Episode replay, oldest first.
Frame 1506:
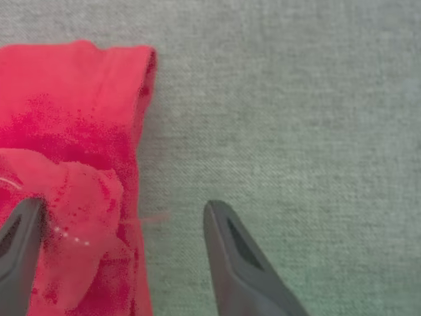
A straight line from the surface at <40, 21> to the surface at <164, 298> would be 11.4 cm long.
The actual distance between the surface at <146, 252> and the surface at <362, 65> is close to 9.5 cm.
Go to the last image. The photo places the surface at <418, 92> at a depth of 14.9 cm.
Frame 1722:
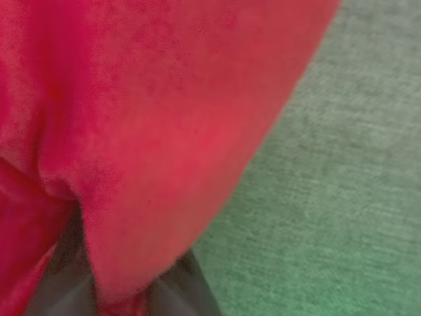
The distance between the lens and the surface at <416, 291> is 9.9 cm.
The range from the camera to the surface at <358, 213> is 9.7 cm.
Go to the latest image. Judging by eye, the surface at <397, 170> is 9.8 cm from the camera.
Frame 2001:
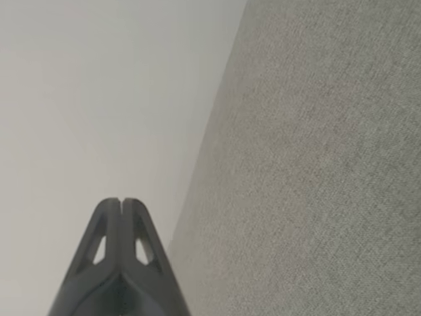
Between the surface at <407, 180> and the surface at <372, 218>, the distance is 2.3 cm.
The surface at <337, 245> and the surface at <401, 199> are 4.1 cm apart.
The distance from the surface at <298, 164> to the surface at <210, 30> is 34.2 cm.
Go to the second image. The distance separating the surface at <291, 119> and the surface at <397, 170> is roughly 2.5 cm.
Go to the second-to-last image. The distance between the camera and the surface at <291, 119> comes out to 9.6 cm.
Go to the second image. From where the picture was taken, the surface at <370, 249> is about 9.8 cm away.
